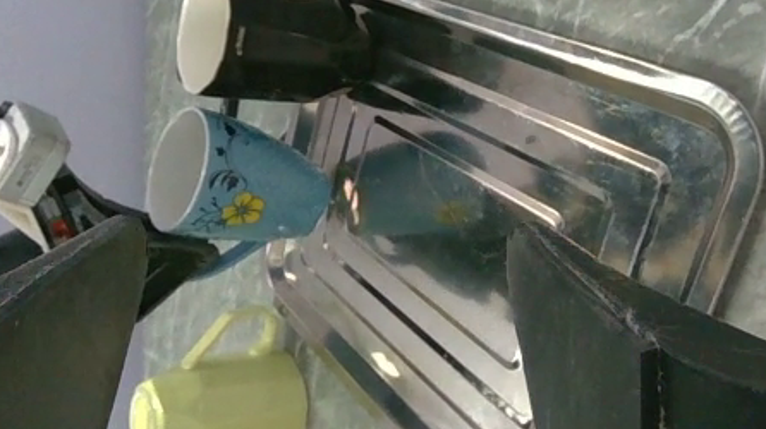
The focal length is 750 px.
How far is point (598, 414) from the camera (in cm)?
9.5
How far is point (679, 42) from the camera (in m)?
0.326
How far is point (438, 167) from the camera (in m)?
0.448
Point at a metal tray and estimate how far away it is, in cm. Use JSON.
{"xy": [510, 126], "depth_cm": 40.2}
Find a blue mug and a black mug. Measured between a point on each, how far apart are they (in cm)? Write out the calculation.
Blue mug: pixel (237, 187), depth ≈ 46.5 cm
Black mug: pixel (268, 48), depth ≈ 45.4 cm
Difference in the image plane ≈ 8.8 cm
Depth difference = 46.5 − 45.4 = 1.1 cm
Total distance = √(difference in the image plane² + depth difference²) = √(8.8² + 1.1²) = 8.9 cm
